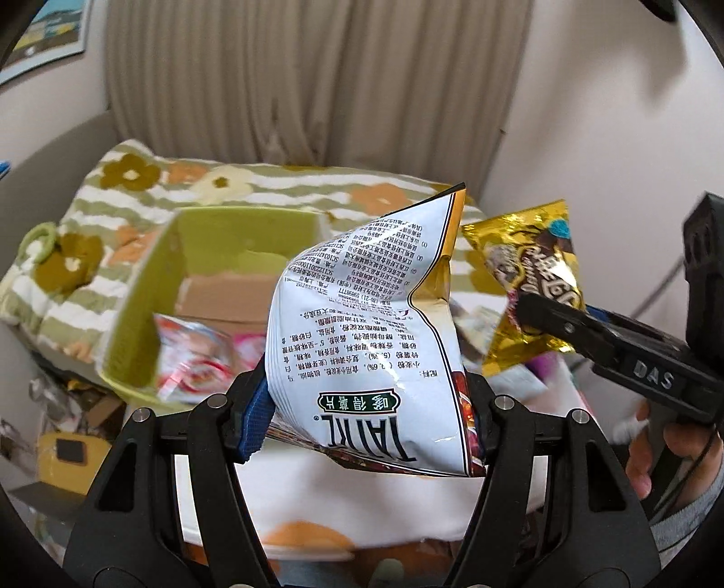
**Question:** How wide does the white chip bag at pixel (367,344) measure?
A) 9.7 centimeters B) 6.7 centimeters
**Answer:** B)

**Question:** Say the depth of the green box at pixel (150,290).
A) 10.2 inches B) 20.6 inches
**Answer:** A)

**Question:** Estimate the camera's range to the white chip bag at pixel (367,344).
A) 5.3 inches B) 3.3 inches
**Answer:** B)

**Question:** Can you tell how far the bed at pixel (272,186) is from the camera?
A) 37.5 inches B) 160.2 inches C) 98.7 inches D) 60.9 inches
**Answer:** A)

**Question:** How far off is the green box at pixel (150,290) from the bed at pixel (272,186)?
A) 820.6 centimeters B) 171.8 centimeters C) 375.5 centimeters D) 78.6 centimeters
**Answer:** D)

